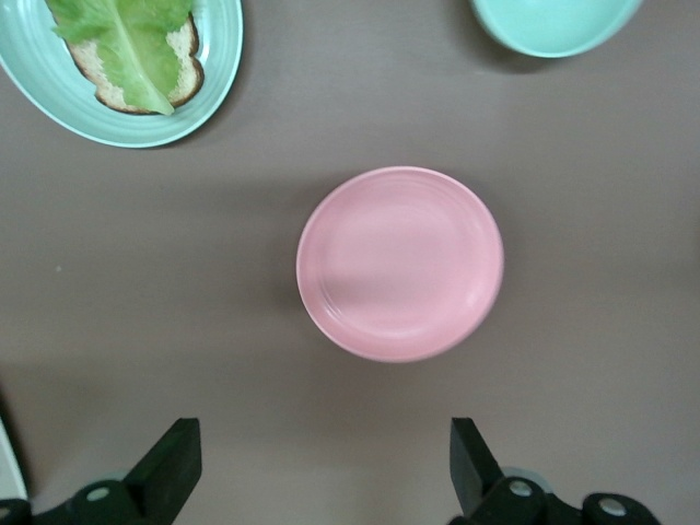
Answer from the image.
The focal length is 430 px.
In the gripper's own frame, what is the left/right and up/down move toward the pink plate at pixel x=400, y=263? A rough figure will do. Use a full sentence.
In the tool frame, pointing the fingers straight at the pink plate at pixel x=400, y=263 calls for a shift of 6 centimetres to the right and 4 centimetres up.

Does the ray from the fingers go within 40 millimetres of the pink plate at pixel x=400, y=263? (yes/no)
no

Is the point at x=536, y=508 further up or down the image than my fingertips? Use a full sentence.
In the image, the point at x=536, y=508 appears further down.

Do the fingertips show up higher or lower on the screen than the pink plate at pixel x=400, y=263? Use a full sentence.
The fingertips are lower in the 2D image.

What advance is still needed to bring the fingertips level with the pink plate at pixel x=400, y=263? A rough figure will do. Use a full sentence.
Measured along the approach axis, the fingertips are short of the pink plate at pixel x=400, y=263 by 27 centimetres.

